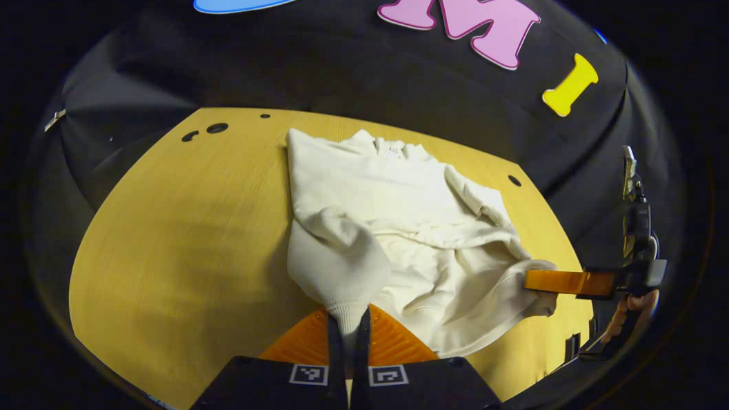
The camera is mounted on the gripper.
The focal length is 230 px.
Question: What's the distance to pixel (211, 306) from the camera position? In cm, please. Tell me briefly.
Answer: Depth: 16.0 cm.

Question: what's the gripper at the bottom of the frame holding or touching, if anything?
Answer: It's gripping part of a white piece of clothing between its orange fingers.

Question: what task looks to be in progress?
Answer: Folding or arranging a garment

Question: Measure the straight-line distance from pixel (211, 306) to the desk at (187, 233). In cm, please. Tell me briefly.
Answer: I get 11.0 cm.

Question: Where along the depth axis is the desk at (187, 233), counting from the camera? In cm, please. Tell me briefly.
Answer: 20.6 cm, roughly.

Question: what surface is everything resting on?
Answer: It's on a light wood-coloured tabletop with dark material around it.

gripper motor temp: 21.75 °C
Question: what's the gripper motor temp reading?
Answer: The gripper motor temp reads 21.75 °C.

